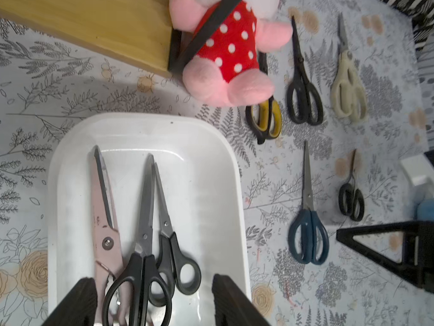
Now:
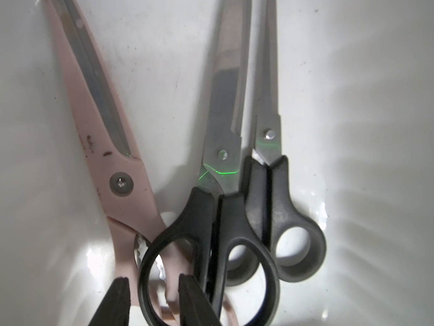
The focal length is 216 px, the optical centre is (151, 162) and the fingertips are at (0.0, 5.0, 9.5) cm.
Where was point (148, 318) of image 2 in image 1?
out of view
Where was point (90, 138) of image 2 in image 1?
[98, 218]
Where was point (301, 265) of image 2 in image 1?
[191, 286]
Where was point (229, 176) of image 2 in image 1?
[148, 247]
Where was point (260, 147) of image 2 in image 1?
[163, 229]
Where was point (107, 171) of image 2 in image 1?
[103, 235]
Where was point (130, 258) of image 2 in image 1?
[103, 288]
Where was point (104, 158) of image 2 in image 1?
[102, 228]
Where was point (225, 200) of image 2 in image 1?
[146, 258]
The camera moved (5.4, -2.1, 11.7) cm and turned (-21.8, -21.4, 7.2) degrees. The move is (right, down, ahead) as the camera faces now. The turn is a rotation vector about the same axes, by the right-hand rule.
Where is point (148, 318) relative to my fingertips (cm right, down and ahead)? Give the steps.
Same point in image 1: out of view, so can't triangulate
Depth by eye ≈ 10.8 cm
Right of the camera ≈ -0.1 cm
Down from the camera ≈ 7.3 cm
Offset = (right, down, depth) - fingertips = (-0.1, 7.3, 10.8) - (0.0, 5.0, 9.5) = (-0.1, 2.3, 1.3) cm
Would the fingertips close on that exact spot? no
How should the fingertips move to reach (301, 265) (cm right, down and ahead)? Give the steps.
Same point in image 1: (191, 286)
Lens distortion: small, but non-square pixels can throw off triangulation
Depth by eye ≈ 11.9 cm
Right of the camera ≈ 8.3 cm
Down from the camera ≈ 5.3 cm
Offset = (right, down, depth) - fingertips = (8.3, 5.3, 11.9) - (0.0, 5.0, 9.5) = (8.3, 0.3, 2.4) cm
Would the fingertips close on that exact spot? no
